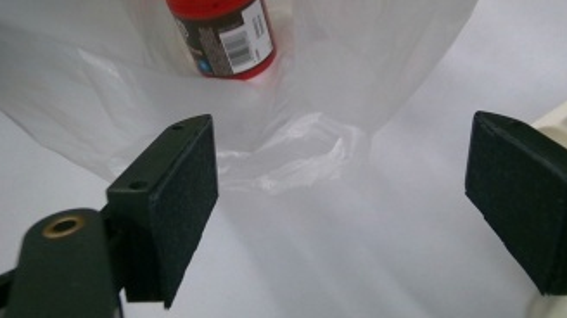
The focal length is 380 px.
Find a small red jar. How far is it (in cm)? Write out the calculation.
Location: (222, 14)
Endpoints: (181, 28), (264, 6)
Span in the image = √((264 − 181)² + (28 − 6)²) = 86 px
Actual span ≈ 6.0 cm
Depth = focal length × actual span / span in the image = 380 × 6.0 / 86 = 26.5 cm
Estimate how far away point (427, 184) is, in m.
0.209
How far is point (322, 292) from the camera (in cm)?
17.7
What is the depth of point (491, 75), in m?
0.261
